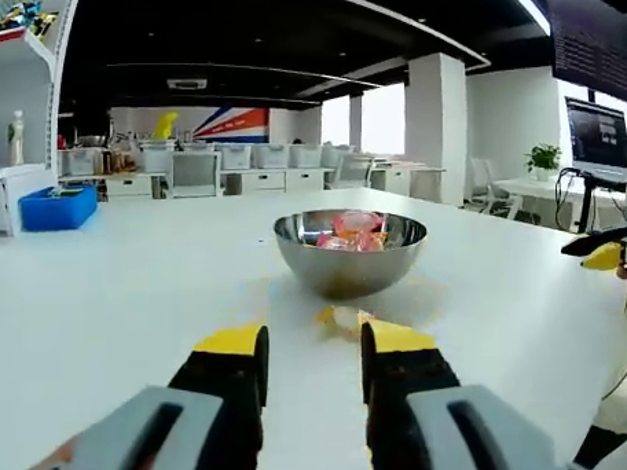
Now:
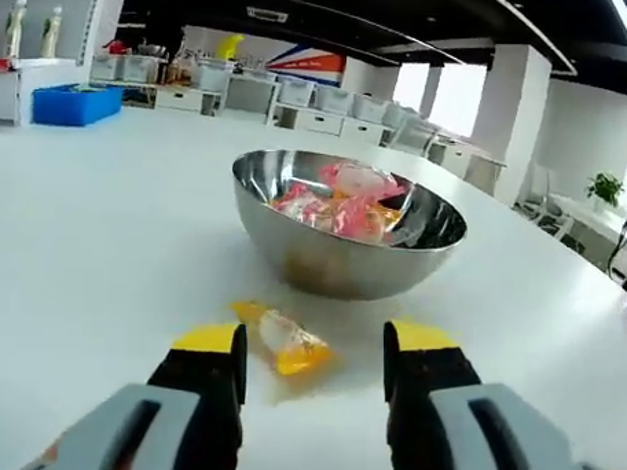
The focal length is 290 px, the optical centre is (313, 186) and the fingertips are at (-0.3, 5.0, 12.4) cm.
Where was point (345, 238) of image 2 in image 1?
[366, 252]
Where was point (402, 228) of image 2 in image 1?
[388, 241]
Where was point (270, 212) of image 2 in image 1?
[313, 250]
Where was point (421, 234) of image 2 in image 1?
[402, 240]
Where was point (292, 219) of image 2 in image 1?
[332, 250]
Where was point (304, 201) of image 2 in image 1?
[334, 240]
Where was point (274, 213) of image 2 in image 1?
[317, 250]
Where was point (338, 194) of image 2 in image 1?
[347, 232]
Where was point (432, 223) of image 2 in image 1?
[405, 233]
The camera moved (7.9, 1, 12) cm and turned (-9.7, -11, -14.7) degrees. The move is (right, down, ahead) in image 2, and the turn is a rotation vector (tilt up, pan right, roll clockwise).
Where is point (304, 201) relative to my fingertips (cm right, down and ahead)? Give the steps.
In image 1: (334, 240)
Lens distortion: small
Without the rotation = (334, 240) rotated by (9.7, 11, 14.7) degrees = (382, 202)
Parallax in x = 382 - 304 = 78 px
Pixels from centre = 382 - 313 = 69 px
Depth = (focal length × move right - pixels from centre × move ahead) / parallax = (290 × 7.9 - 69 × 12) / 78 = (2291 - 828) / 78 = 1463 / 78 = 18.8 cm
Right of the camera = (x - centre x) × depth / focal length = (304 - 313) × 18.8 / 290 = -0.6 cm
Down from the camera = (y - centre y) × depth / focal length = (201 - 186) × 18.8 / 290 = 1.0 cm
Offset = (right, down, depth) - fingertips = (-0.6, 1.0, 18.8) - (-0.3, 5.0, 12.4) = (-0.3, -4.0, 6.4) cm
Would the fingertips close on that exact spot? no
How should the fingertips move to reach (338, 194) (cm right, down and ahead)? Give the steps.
In image 1: (347, 232)
Lens distortion: small
Without the rotation = (347, 232) rotated by (9.7, 11, 14.7) degrees = (397, 198)
Parallax in x = 397 - 338 = 59 px
Pixels from centre = 397 - 313 = 84 px
Depth = (focal length × move right - pixels from centre × move ahead) / parallax = (290 × 7.9 - 84 × 12) / 59 = (2291 - 1008) / 59 = 1283 / 59 = 21.7 cm
Right of the camera = (x - centre x) × depth / focal length = (338 - 313) × 21.7 / 290 = 1.9 cm
Down from the camera = (y - centre y) × depth / focal length = (194 - 186) × 21.7 / 290 = 0.6 cm
Offset = (right, down, depth) - fingertips = (1.9, 0.6, 21.7) - (-0.3, 5.0, 12.4) = (2.2, -4.4, 9.3) cm
Would the fingertips close on that exact spot? no
